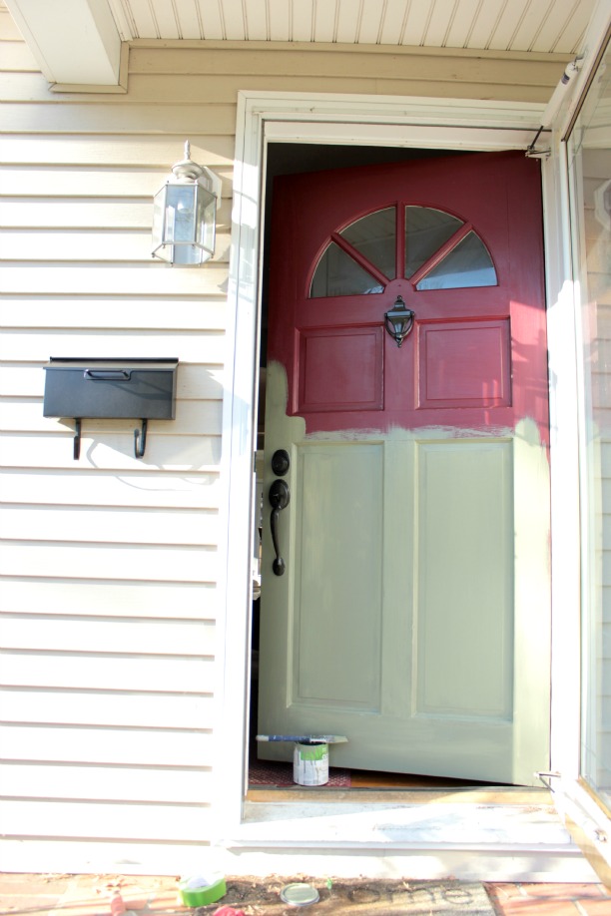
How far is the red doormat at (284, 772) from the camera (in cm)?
222.5
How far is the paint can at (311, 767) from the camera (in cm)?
213.3
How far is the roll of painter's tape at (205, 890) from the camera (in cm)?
173.2
